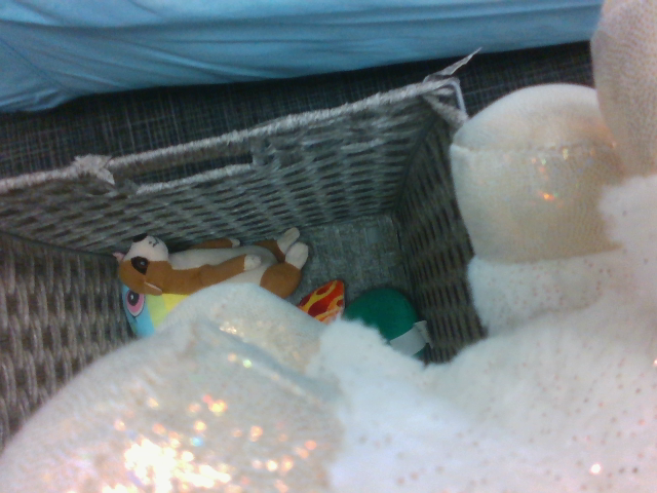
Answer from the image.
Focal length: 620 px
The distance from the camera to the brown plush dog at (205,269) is 57.2 centimeters.
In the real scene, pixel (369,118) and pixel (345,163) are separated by 8.0 centimeters, point to point.
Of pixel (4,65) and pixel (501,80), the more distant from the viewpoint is pixel (501,80).
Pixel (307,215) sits 58.8 centimeters from the camera.
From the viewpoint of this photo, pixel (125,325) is 61.1 centimeters away.
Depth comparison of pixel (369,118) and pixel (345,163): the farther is pixel (345,163).
